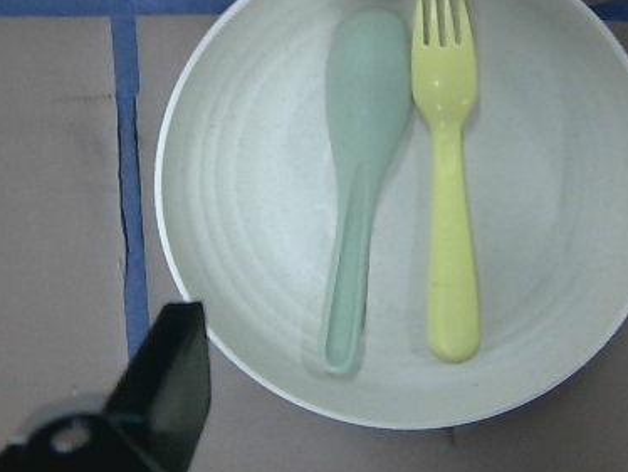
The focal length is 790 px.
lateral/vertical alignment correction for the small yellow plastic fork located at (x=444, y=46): Right: 0.8 cm; up: 3.9 cm.
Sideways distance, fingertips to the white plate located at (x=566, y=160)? Right: 6.3 cm.
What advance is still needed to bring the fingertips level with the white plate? About 18.1 cm.
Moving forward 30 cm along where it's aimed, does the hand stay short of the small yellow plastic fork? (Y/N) N.
